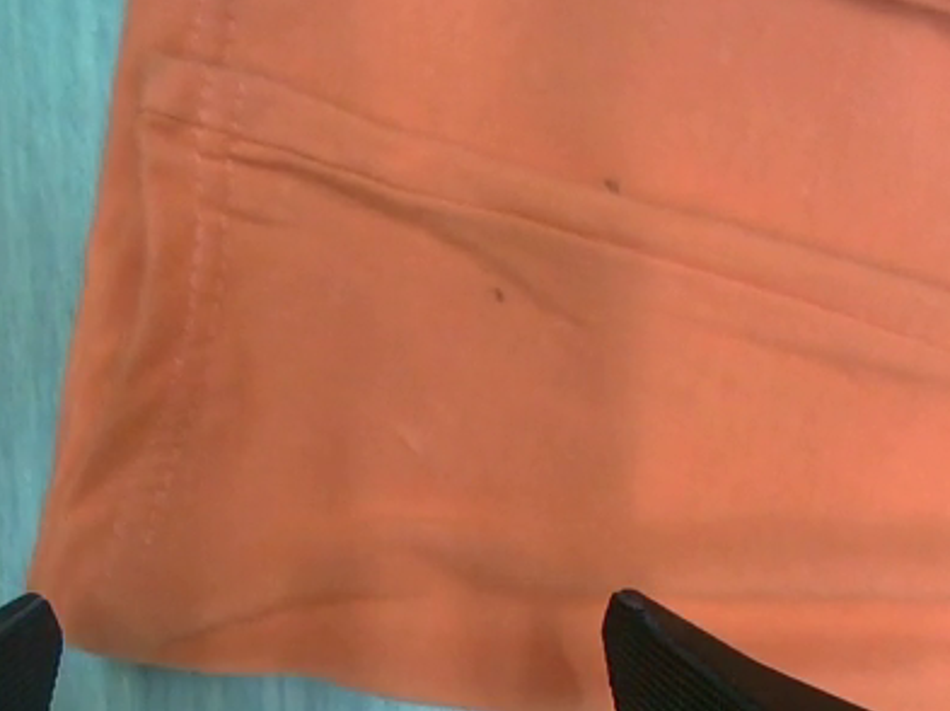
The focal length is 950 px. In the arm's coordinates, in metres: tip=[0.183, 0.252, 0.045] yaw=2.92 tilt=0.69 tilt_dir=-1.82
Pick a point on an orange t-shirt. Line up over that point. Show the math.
Orange t-shirt: pixel (562, 255)
Going straight down, the gripper lands at: (325, 562)
Error right in the image ≈ 0.042 m
Error up in the image ≈ 0.056 m
Image right, in the arm's axes = (cos(yaw), sin(yaw)) = (cos(2.92), sin(2.92)) = (-0.976, 0.220)
Image up, in the arm's axes = (-sin(yaw), cos(yaw)) = (-0.220, -0.976)
Move = error right · image right + error up · image up = 0.042 · (-0.976, 0.220) + 0.056 · (-0.220, -0.976) = (-0.053, -0.045) m
New position = tip + move = (0.183, 0.252) + (-0.053, -0.045) = (0.130, 0.207) m
Length of the move = √((-0.053)² + (-0.045)²) = 0.070 m
Lined up already (within 0.02 m)? 0.070 ≥ 0.02, so no
